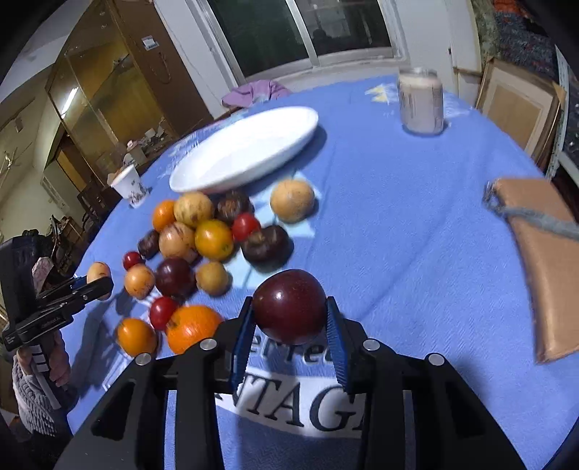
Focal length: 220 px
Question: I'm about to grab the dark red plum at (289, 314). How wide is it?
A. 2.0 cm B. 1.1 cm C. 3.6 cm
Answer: C

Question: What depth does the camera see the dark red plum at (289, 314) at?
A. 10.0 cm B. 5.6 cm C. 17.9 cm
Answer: A

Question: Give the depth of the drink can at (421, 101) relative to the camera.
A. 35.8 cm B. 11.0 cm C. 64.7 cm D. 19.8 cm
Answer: D

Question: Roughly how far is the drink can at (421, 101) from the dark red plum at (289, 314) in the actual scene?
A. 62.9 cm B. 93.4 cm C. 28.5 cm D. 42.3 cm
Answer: C

